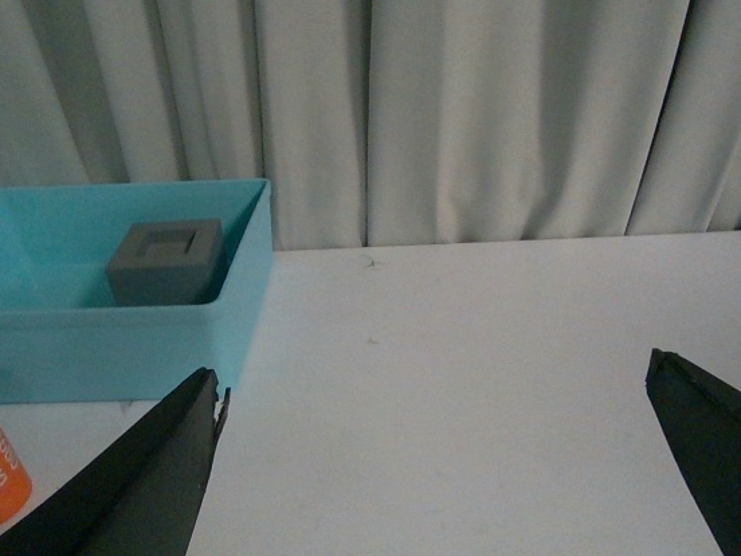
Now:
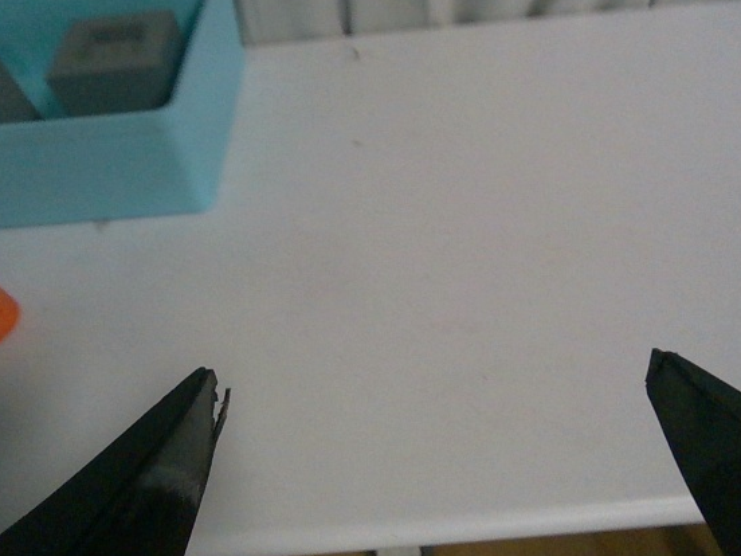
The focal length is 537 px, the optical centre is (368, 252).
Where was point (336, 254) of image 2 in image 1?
[348, 448]
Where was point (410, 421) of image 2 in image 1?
out of view
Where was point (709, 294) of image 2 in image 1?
hidden
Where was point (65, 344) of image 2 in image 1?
hidden
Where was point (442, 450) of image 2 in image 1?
out of view
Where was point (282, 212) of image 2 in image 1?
[298, 404]
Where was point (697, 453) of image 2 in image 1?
on the gripper
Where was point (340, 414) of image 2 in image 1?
out of view
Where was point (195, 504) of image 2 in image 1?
on the gripper
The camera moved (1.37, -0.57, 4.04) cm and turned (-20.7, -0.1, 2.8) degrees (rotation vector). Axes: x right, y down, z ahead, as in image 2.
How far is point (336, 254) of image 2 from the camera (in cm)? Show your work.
Same point in image 1: (348, 448)
Lens distortion: small
With the camera's turn undone = (348, 448) rotated by (20.7, 0.1, -2.8) degrees = (355, 247)
Disparity in x = 355 − 336 = 19 px
Pixels from centre = 355 − 368 = -13 px
Depth = (focal length × move right − pixels from centre × move ahead) / disparity = (537 × 1.37 − (-13) × 4.04) / 19 = (735.69 − (-52.52)) / 19 = 788.21 / 19 = 41.5 cm
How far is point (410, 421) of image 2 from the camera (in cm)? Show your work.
Same point in image 1: out of view, so can't triangulate
Depth by eye ≈ 32.7 cm
